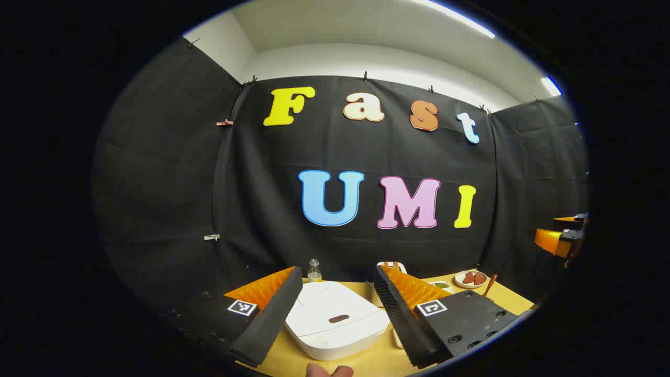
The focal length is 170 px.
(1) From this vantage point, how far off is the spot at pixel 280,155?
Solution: 814 millimeters
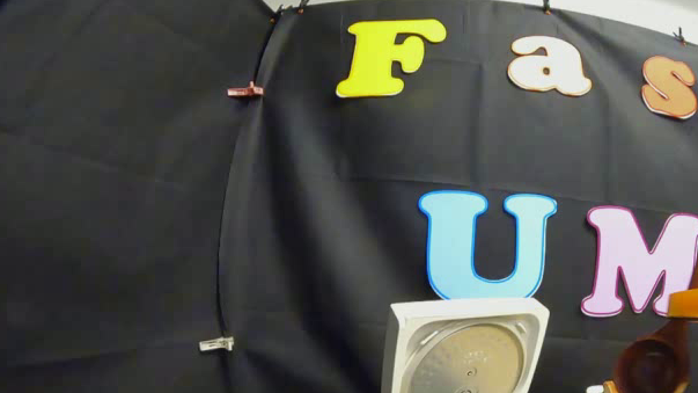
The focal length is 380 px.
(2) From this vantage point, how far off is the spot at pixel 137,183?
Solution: 693 millimeters
